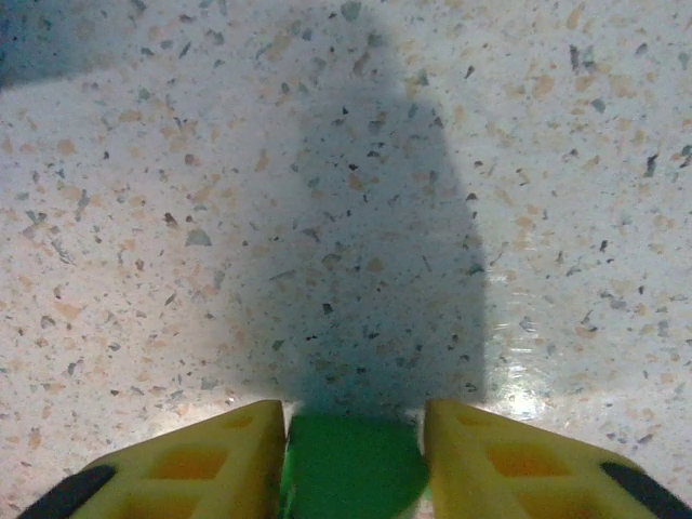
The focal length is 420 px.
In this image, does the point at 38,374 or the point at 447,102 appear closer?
the point at 447,102

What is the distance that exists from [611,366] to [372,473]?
59 mm

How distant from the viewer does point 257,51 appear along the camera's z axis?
3.21 inches

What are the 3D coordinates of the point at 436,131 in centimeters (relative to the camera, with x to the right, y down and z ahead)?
(1.8, -2.6, 8.4)

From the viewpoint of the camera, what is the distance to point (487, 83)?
0.081m

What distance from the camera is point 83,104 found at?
0.086 metres

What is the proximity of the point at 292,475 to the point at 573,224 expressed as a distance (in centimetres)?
7.7

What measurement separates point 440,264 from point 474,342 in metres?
0.020

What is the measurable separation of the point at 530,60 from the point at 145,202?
8.3 cm

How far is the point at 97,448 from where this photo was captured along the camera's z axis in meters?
0.108

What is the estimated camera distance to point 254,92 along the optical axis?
0.083 meters

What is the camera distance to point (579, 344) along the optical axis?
3.70 inches

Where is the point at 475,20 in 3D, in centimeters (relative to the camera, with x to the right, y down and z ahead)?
(2.4, -4.6, 7.8)

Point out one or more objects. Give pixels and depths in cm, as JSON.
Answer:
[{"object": "small green plastic brick", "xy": [351, 470], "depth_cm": 8.4}]

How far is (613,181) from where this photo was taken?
85mm

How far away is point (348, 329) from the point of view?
9.6 centimetres
